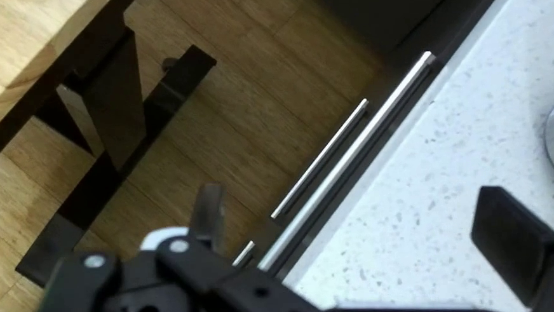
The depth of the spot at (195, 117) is 1.165 meters.
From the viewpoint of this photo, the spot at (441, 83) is 0.285 meters away.
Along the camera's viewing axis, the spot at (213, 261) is 0.108 meters out.
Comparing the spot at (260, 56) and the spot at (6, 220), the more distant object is the spot at (260, 56).
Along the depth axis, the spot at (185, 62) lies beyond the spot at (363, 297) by 0.861 meters.
